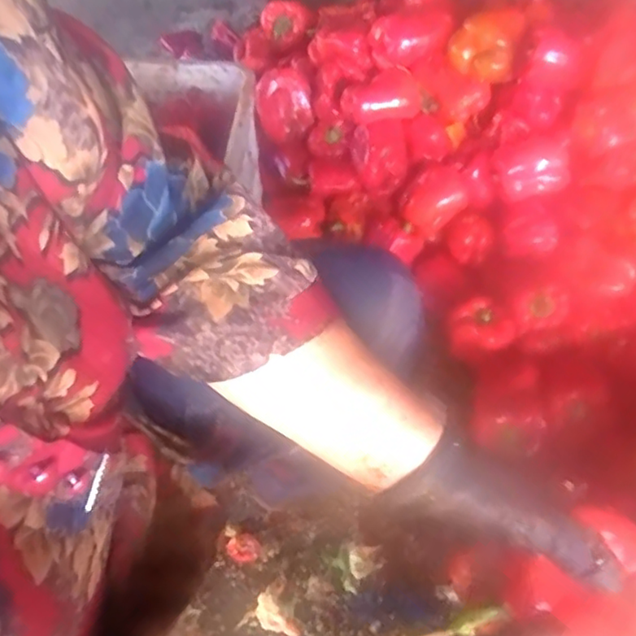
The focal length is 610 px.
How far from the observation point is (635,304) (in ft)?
2.481

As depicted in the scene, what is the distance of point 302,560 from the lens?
2.387 ft

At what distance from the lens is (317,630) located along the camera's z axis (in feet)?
2.250

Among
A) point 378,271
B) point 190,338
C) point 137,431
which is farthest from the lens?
point 378,271

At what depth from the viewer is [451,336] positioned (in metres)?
0.847

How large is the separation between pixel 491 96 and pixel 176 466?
2.508 ft

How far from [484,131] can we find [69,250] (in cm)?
78.3

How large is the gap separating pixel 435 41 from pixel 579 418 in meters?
0.584

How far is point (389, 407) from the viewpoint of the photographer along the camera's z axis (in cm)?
33.9

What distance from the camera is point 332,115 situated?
39.55 inches

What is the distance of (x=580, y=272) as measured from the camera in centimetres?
79.9

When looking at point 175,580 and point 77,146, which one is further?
point 175,580

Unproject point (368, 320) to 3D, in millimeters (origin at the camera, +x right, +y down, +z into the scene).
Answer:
(33, 2, 401)

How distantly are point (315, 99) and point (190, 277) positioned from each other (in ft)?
2.517

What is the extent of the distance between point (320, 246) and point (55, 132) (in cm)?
22.4

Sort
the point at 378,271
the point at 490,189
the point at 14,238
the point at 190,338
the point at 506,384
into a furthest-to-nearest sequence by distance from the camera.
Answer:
the point at 490,189 > the point at 506,384 > the point at 378,271 > the point at 190,338 > the point at 14,238

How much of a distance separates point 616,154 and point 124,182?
72.3 cm

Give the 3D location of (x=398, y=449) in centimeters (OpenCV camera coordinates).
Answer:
(4.4, 7.2, 33.7)

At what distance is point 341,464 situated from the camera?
353mm

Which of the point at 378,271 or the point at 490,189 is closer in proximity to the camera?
the point at 378,271

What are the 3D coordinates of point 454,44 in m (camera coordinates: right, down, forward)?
(0.197, -0.396, 0.890)

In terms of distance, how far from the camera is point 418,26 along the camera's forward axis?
36.97 inches

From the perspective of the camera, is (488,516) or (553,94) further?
(553,94)
